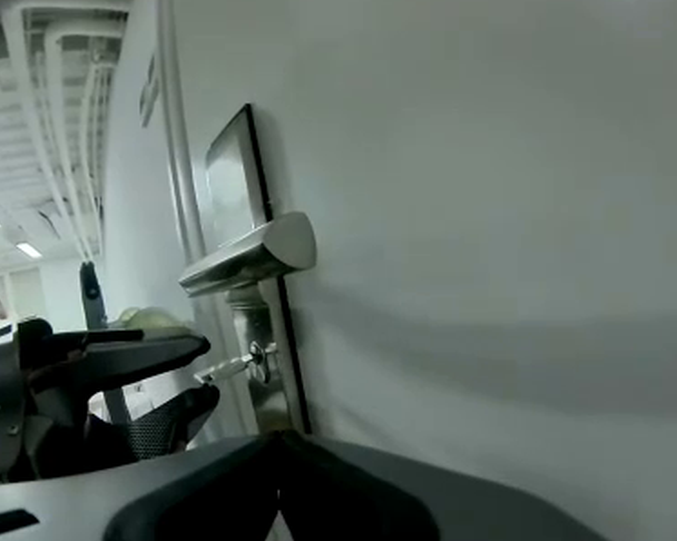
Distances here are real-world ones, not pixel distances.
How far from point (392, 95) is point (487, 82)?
0.141 feet

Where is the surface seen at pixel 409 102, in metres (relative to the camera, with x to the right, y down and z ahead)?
(0.034, -0.076, 0.118)

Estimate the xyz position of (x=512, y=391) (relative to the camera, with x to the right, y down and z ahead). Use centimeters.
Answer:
(7.7, 4.9, 10.6)

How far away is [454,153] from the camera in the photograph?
11.1 centimetres

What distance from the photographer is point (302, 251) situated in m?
0.098

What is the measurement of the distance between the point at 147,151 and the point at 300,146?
1.902 ft

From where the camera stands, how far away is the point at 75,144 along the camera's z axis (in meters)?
1.367

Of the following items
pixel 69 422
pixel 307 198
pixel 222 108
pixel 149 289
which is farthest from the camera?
pixel 149 289

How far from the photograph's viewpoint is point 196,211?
1.008 ft

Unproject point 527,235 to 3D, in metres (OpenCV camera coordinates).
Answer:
(0.071, -0.014, 0.098)

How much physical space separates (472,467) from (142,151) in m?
0.824

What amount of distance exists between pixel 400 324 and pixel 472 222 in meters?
0.059

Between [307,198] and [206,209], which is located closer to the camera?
[307,198]

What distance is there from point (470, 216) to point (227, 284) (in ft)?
0.382

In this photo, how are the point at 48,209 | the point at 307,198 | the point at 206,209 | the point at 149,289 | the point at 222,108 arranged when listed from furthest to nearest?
the point at 48,209
the point at 149,289
the point at 206,209
the point at 222,108
the point at 307,198

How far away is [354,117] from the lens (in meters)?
0.138

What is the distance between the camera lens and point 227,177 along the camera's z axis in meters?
0.205

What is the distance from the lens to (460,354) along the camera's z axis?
12.0 cm

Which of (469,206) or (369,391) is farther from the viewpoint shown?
(369,391)

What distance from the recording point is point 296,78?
0.157m

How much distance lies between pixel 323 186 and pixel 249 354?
0.146 metres

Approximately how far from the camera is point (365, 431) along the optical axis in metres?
0.161

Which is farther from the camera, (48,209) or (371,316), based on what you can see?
(48,209)
